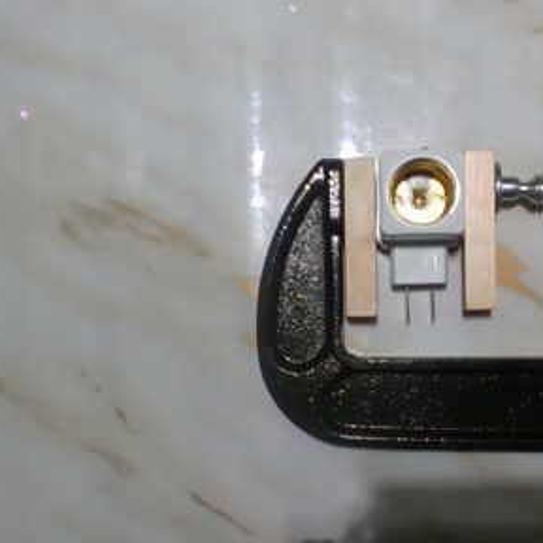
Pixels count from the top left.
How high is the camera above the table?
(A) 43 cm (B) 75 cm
A
